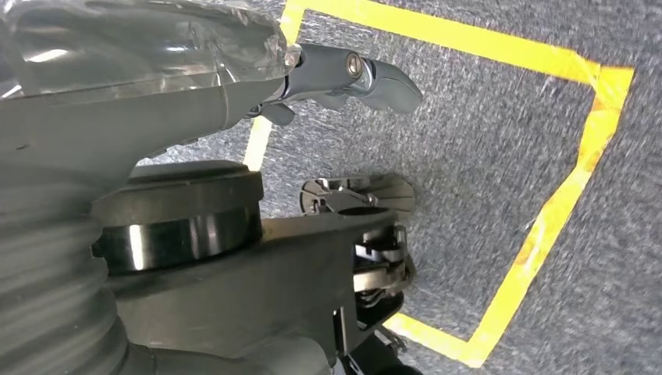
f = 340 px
pixel 658,247 camera distance:
0.370 m
